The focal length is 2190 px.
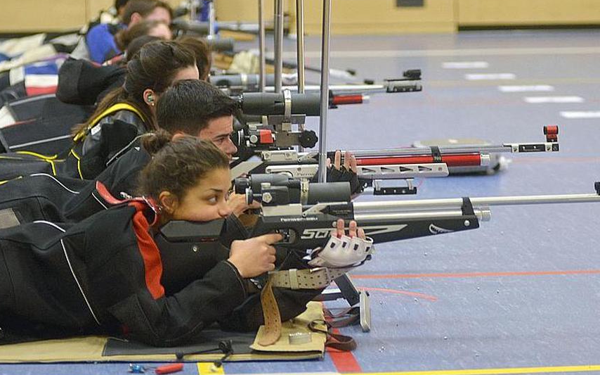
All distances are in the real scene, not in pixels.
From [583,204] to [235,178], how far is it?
3893 mm

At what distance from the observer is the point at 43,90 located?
13.8m

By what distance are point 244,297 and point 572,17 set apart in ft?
84.4

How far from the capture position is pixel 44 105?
11993mm

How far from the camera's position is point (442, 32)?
104 ft

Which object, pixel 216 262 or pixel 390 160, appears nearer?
pixel 216 262

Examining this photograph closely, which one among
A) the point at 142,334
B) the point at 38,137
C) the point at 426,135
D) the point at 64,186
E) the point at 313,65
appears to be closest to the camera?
the point at 142,334

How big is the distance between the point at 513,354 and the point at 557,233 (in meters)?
3.29

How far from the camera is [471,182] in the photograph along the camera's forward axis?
12.2 meters

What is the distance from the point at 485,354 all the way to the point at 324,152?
1.03 m

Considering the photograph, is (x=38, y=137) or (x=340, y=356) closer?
(x=340, y=356)

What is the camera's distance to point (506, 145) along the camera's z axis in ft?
27.0

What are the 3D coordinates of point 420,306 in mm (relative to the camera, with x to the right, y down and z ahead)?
(424, 418, 7703)

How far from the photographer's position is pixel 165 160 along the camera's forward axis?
644 cm

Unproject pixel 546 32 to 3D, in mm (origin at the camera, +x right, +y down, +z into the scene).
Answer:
(3560, -2245, 31625)

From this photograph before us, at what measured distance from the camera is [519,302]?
25.4 ft

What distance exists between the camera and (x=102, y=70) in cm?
1101

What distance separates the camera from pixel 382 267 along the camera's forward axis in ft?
29.2

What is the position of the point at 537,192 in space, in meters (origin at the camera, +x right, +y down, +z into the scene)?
(1.26, 0.03, 11.59)

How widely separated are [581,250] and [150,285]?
3323 millimetres

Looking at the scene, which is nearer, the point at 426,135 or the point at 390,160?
the point at 390,160

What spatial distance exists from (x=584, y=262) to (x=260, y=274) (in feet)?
8.76

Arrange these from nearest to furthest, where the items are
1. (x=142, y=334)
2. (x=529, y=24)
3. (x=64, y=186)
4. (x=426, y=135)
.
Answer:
(x=142, y=334) < (x=64, y=186) < (x=426, y=135) < (x=529, y=24)
